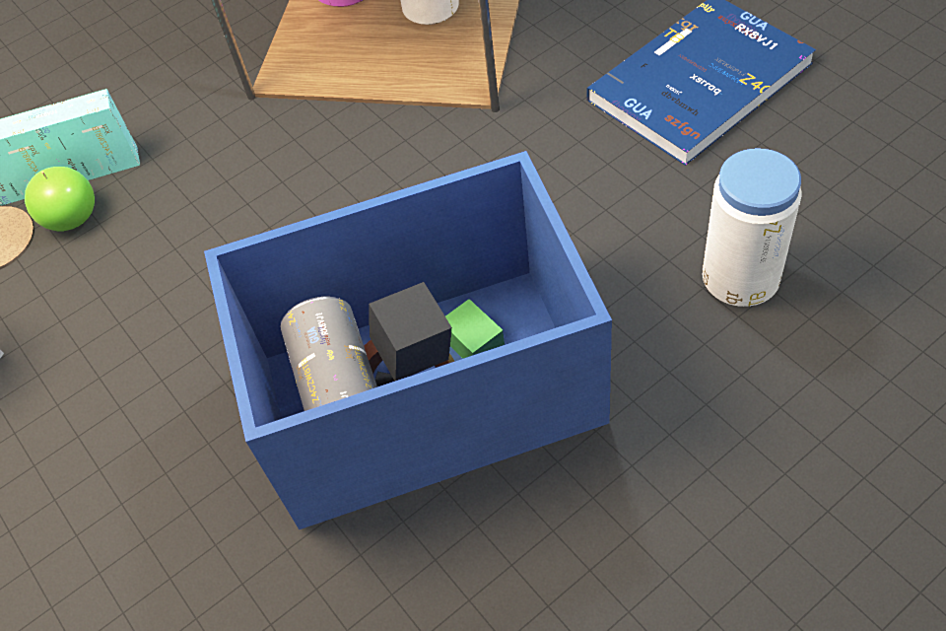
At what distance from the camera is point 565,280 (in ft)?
2.91

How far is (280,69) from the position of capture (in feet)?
4.14

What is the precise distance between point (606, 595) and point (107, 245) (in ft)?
2.20

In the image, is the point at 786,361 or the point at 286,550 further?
the point at 786,361

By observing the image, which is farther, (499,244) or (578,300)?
(499,244)

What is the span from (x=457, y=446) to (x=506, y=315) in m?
0.18

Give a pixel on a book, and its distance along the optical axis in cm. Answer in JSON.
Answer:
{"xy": [700, 78], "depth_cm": 116.1}

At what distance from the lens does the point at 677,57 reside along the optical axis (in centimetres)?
118.4

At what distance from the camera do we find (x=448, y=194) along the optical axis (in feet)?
3.01

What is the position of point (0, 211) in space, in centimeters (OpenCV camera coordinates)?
(-54.7, -12.0, 117.4)

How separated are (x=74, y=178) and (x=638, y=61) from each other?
2.140 ft

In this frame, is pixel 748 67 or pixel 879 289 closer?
pixel 879 289

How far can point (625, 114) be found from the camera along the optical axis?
3.768 feet

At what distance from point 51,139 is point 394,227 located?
1.520 ft

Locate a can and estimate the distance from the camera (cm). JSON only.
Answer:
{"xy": [325, 351], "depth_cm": 87.0}

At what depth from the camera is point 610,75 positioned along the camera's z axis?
46.38 inches

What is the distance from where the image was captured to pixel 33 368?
1.05 meters

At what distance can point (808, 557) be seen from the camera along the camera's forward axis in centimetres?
85.3

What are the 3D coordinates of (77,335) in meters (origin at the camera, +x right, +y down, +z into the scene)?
(-0.415, 0.021, 1.064)
